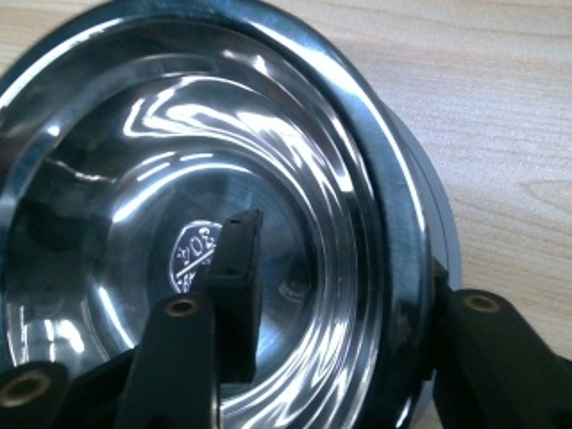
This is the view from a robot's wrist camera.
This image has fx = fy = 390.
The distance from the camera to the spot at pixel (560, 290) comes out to 0.121 m.
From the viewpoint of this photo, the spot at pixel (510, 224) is 0.127 m away.
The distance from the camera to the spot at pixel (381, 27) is 0.146 m.
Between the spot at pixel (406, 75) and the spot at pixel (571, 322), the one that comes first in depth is the spot at pixel (571, 322).
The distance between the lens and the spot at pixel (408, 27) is 0.144 m.
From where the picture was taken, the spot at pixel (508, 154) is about 0.131 m away.
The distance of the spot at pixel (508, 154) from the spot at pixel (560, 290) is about 0.046 m.
